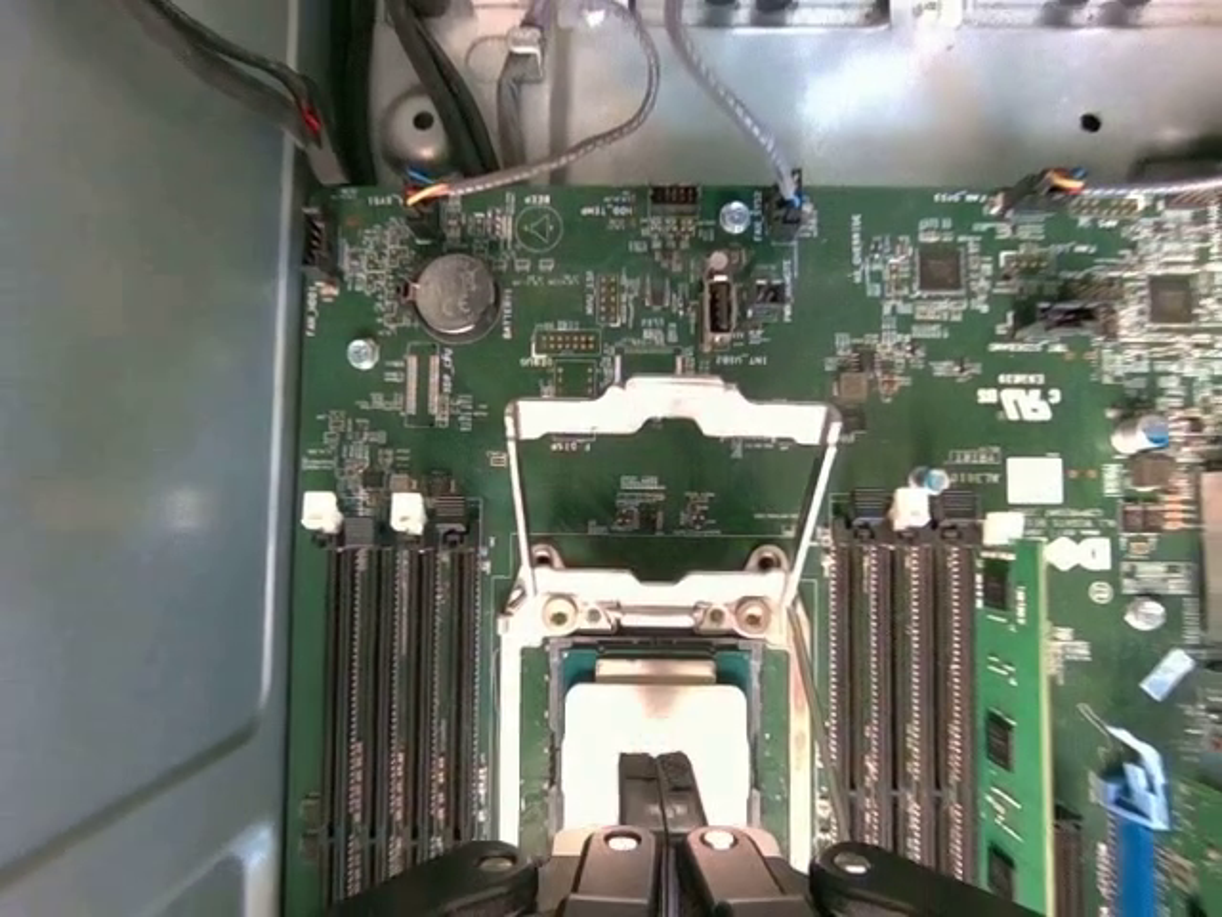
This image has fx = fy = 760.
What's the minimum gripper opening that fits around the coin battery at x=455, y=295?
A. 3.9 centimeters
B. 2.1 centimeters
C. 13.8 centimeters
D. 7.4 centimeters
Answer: B. 2.1 centimeters
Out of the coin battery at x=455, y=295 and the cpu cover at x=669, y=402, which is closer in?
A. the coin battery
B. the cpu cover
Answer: B. the cpu cover
